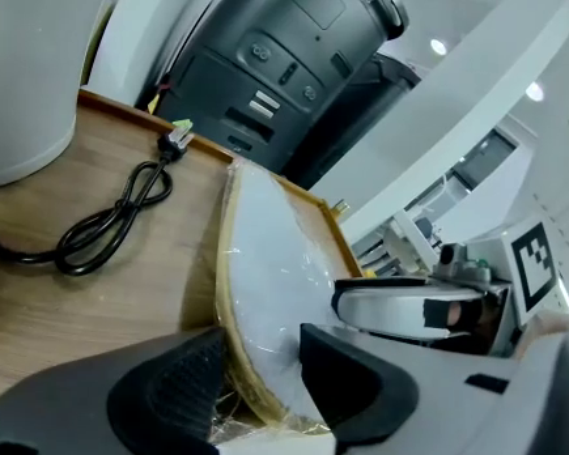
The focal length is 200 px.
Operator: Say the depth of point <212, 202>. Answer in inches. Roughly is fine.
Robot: 8 inches.
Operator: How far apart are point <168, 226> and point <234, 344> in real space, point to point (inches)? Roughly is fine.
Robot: 4 inches.
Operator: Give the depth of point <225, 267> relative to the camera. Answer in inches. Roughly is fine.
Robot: 4 inches.
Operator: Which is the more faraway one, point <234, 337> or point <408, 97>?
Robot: Point <408, 97>.
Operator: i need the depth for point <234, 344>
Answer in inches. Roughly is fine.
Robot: 4 inches.
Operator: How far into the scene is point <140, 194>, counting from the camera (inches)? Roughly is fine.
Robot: 5 inches.
